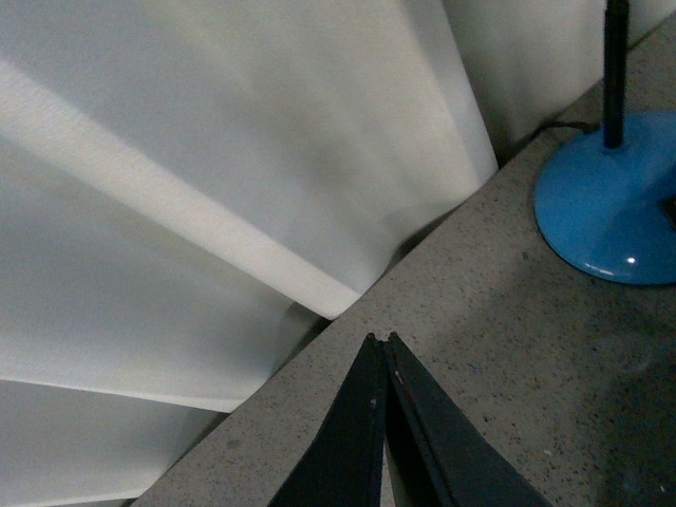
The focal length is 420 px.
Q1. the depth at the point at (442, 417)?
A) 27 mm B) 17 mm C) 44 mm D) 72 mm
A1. D

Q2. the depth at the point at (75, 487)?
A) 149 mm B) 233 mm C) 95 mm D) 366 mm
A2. D

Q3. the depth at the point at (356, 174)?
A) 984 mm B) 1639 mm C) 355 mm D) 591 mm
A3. C

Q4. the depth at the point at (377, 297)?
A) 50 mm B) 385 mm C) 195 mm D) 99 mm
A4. B

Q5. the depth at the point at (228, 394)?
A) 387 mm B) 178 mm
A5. A

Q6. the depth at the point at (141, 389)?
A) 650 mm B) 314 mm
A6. B

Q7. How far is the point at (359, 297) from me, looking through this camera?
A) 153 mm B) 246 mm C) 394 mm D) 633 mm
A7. C

